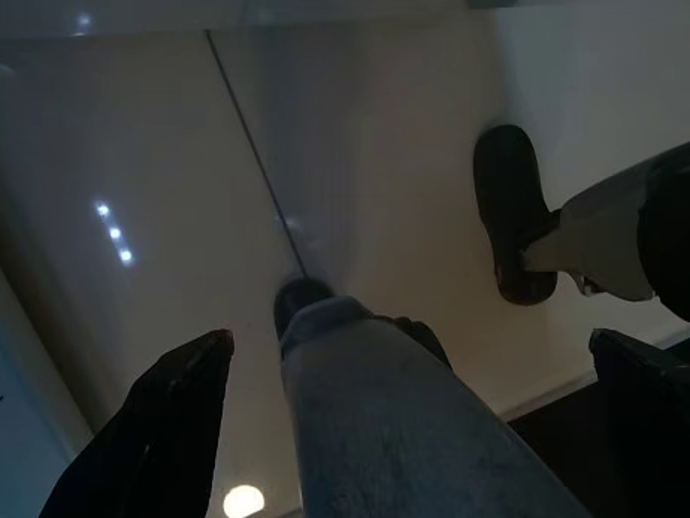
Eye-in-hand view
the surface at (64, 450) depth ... 46.7 cm
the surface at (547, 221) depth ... 56.1 cm
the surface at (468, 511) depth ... 12.0 cm
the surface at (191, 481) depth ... 8.6 cm
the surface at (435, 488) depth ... 12.7 cm
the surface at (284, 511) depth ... 62.3 cm
